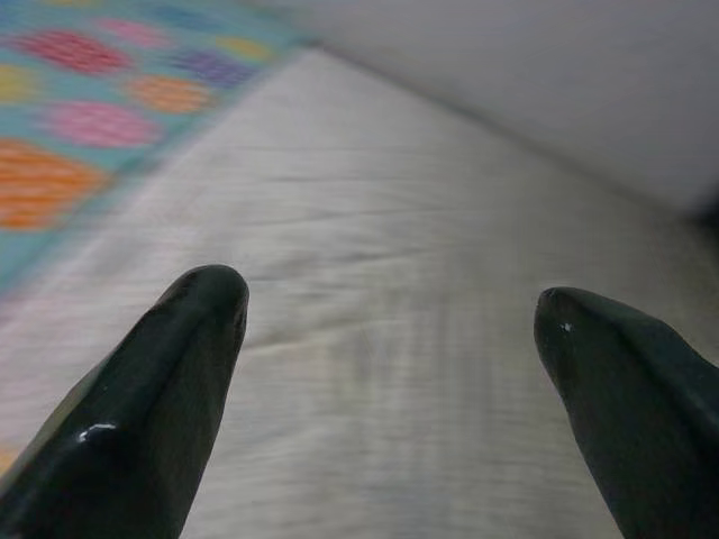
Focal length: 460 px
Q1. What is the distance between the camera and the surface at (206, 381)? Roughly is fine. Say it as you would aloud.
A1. eight centimetres

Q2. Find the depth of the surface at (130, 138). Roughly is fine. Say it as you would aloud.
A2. sixty-three centimetres

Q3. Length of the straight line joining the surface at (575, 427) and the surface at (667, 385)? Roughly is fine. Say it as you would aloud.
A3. three centimetres

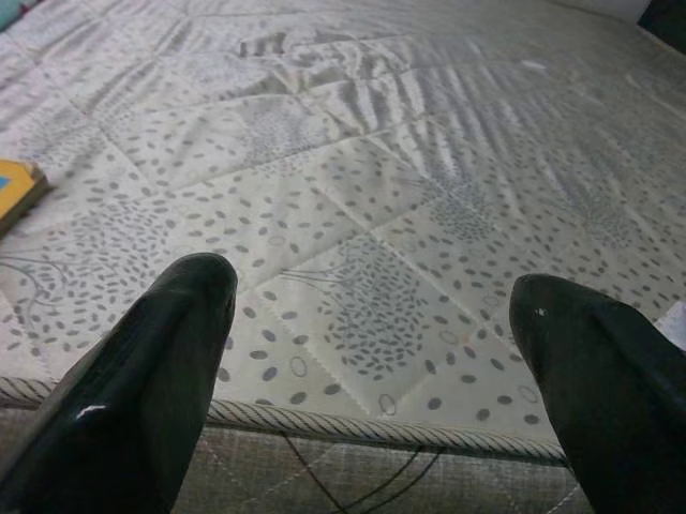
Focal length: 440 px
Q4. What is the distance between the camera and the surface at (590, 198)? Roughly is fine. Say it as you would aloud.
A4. forty-three centimetres

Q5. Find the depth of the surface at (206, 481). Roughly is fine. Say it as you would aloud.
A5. nineteen centimetres

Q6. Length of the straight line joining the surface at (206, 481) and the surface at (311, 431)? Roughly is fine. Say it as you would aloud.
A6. five centimetres

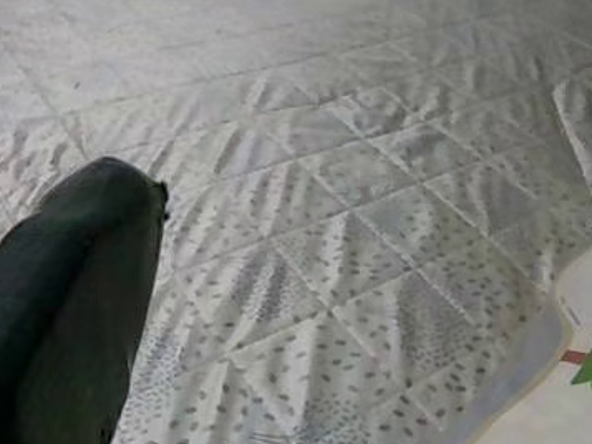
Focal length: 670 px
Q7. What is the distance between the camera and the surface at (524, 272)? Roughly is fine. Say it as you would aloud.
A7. sixty-four centimetres

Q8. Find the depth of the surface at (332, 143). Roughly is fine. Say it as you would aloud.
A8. seventy-six centimetres

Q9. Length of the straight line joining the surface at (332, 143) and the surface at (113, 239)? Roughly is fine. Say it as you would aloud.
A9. sixty-nine centimetres

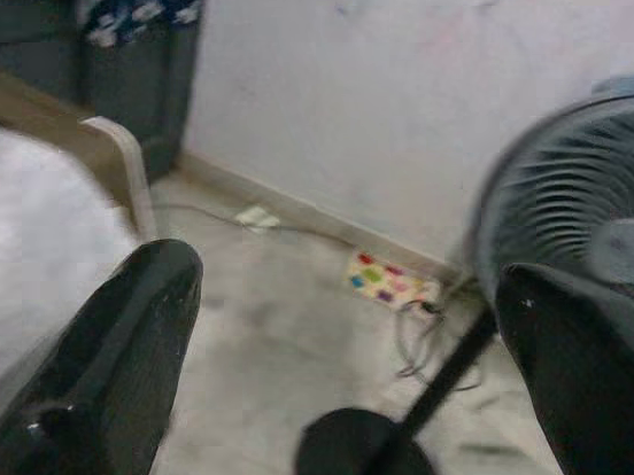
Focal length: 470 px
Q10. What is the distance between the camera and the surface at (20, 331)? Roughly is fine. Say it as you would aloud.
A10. seventeen centimetres

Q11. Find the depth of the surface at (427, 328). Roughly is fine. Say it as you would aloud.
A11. one hundred twenty-three centimetres

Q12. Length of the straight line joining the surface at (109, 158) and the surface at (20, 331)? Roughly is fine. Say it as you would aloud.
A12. eleven centimetres

